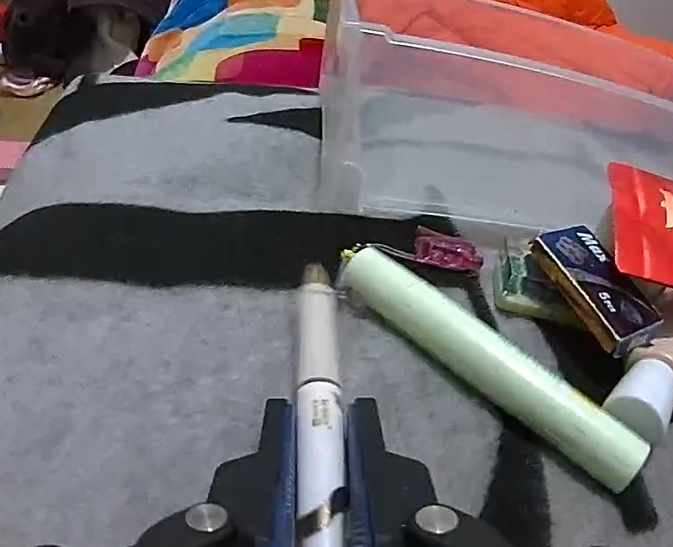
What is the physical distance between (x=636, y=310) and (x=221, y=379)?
0.13 meters

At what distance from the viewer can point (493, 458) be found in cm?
13.0

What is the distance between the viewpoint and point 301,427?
0.12 m

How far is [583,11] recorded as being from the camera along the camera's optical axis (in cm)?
67.8

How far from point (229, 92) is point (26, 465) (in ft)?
0.79

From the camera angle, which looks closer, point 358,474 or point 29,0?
point 358,474

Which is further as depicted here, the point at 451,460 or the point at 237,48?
the point at 237,48

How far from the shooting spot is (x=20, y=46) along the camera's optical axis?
78.4cm

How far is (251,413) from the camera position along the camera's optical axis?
13.2 centimetres

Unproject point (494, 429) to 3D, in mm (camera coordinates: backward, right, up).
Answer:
(-137, 43, -43)

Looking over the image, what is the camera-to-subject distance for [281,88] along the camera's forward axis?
315 mm

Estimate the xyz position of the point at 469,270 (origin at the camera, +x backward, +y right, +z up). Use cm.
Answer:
(-19.1, 4.9, 0.1)

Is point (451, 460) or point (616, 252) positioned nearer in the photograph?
point (451, 460)

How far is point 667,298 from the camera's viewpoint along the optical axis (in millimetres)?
164

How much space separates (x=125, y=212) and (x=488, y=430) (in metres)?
0.14

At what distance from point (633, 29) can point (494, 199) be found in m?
2.13

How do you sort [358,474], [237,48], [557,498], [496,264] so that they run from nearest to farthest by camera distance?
1. [358,474]
2. [557,498]
3. [496,264]
4. [237,48]

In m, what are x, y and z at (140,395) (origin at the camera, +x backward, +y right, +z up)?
(-0.129, -0.051, -0.032)

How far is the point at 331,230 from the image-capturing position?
0.19m

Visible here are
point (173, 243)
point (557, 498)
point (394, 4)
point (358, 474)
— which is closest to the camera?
point (358, 474)

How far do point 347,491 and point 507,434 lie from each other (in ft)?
0.18

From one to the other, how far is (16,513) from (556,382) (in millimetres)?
139

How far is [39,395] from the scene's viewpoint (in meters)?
0.12
